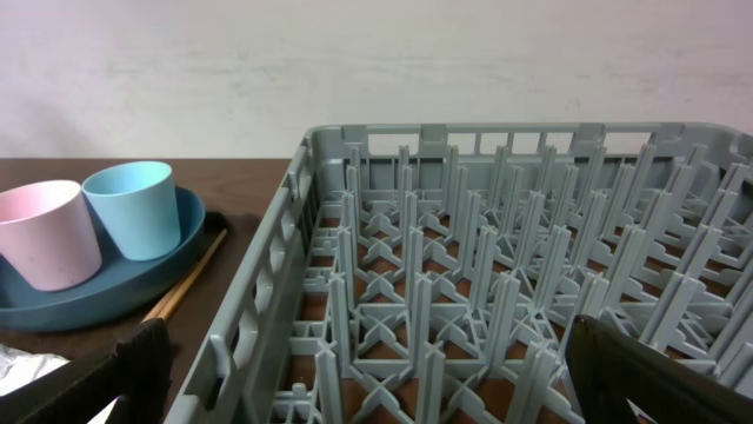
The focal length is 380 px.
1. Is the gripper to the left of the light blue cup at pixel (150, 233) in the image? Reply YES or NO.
NO
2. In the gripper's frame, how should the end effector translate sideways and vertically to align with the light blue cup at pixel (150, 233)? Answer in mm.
The alignment correction needed for the light blue cup at pixel (150, 233) in the tool frame is 215 millimeters to the left and 100 millimeters down.
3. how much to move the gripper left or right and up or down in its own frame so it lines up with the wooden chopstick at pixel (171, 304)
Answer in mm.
Move the gripper 176 millimeters to the left and 139 millimeters down.
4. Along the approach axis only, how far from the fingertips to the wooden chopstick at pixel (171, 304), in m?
0.192 meters along the approach axis.
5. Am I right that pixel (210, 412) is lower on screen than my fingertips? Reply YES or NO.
YES.
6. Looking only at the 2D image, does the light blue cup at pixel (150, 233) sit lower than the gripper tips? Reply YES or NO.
NO.
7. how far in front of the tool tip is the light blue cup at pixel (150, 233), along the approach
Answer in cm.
It's 24.8 centimeters.
